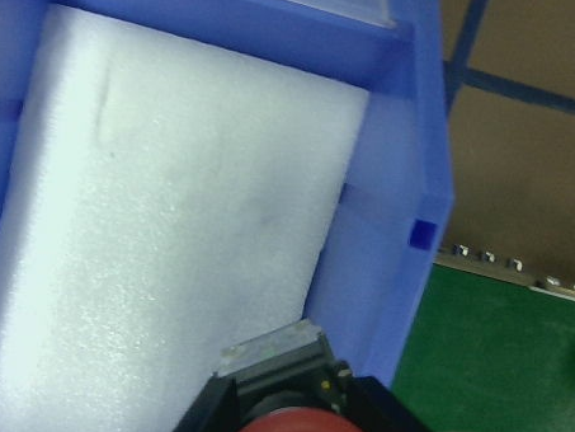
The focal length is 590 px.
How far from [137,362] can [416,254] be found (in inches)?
6.95

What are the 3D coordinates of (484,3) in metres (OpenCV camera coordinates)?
(0.111, -0.121, 0.339)

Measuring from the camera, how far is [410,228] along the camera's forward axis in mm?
211

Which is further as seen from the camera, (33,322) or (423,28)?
(33,322)

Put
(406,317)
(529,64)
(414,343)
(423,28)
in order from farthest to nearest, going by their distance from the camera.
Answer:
1. (529,64)
2. (414,343)
3. (423,28)
4. (406,317)

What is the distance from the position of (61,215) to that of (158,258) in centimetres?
5.5

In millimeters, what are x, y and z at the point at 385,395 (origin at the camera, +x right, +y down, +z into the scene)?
(23, 42, 142)

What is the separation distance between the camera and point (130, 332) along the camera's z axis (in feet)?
1.027

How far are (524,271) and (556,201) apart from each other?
46 mm

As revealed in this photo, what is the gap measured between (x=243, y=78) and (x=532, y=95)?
172 millimetres

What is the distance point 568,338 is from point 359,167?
0.132 meters

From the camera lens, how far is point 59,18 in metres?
0.288

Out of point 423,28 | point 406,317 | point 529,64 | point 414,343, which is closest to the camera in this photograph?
point 406,317

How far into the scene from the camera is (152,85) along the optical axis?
29.6 cm

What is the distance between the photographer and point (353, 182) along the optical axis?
0.296 meters

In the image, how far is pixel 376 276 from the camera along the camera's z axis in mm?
231

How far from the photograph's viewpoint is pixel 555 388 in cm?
30.5

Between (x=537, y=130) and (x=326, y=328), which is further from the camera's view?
(x=537, y=130)

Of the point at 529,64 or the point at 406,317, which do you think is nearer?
the point at 406,317

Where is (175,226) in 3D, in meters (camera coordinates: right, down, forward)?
(-0.059, 0.006, 0.307)

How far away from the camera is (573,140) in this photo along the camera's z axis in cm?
35.9

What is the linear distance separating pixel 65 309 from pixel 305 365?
0.194 metres

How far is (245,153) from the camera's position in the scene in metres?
0.306
